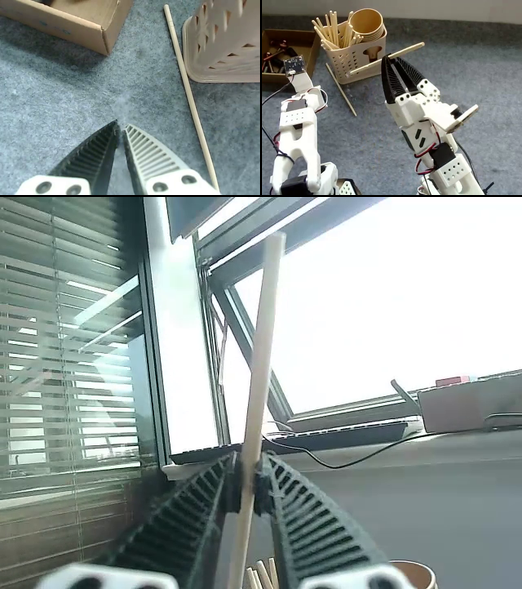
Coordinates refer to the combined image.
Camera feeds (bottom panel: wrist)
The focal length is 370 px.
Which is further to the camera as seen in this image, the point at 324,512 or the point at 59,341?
the point at 59,341

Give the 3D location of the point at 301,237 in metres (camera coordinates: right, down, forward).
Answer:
(0.077, -0.376, 0.896)

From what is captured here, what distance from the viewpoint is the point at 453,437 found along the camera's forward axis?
40.3 cm

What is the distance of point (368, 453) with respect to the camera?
18.22 inches

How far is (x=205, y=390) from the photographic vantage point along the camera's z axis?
96.2 centimetres

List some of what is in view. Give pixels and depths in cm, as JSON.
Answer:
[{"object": "chopstick", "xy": [258, 409], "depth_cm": 12.0}]

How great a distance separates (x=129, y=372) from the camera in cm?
80.2

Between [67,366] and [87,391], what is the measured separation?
0.197 ft

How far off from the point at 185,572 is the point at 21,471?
0.672 m

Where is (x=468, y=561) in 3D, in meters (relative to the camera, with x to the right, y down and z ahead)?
(0.227, 0.191, 0.421)

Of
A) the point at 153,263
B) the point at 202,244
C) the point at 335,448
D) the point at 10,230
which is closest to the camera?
the point at 335,448

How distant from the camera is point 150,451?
2.602 ft

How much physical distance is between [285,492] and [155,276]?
90.6cm

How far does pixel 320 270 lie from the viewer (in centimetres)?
91.6

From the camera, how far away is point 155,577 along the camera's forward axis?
0.237 feet

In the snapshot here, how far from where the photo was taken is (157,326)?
0.876 m

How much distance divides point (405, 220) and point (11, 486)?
35.02 inches

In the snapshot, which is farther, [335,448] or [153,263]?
[153,263]
